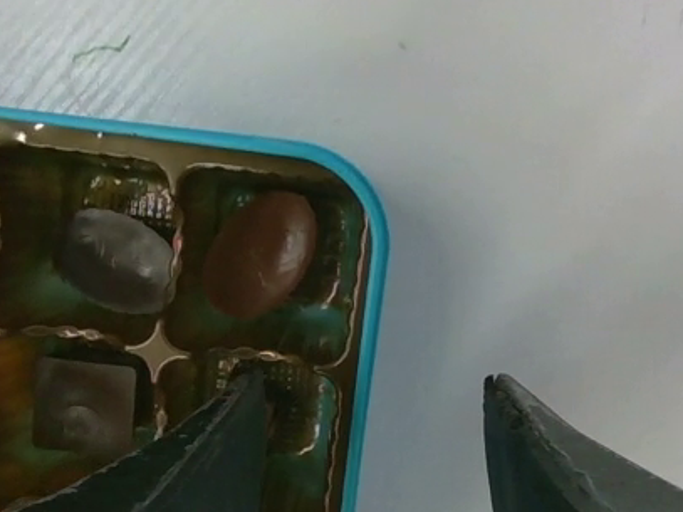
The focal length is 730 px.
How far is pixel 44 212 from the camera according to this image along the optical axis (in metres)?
0.173

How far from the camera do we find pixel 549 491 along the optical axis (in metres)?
0.085

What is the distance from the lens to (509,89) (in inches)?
8.14

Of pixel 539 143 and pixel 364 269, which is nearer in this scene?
pixel 364 269

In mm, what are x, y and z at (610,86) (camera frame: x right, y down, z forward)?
(77, -48, 206)

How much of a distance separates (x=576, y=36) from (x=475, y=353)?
9.5 cm

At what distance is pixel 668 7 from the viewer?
0.668ft

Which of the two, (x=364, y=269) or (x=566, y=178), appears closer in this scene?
(x=364, y=269)

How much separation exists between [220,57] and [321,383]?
0.323 ft

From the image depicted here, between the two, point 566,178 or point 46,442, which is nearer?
point 46,442

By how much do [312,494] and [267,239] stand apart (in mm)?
61

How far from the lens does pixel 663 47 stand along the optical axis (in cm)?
20.4

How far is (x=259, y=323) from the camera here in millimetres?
170

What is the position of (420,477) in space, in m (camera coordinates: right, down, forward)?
(0.024, 0.067, 0.215)

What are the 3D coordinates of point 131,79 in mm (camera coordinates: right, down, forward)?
(-58, -49, 210)

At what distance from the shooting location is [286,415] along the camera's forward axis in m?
0.169

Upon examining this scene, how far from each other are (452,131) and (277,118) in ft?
0.163

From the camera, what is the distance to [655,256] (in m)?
0.209

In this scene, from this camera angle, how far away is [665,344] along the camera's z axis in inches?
8.27

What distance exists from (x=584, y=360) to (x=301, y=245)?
0.098 m

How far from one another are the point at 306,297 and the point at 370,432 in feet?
0.210
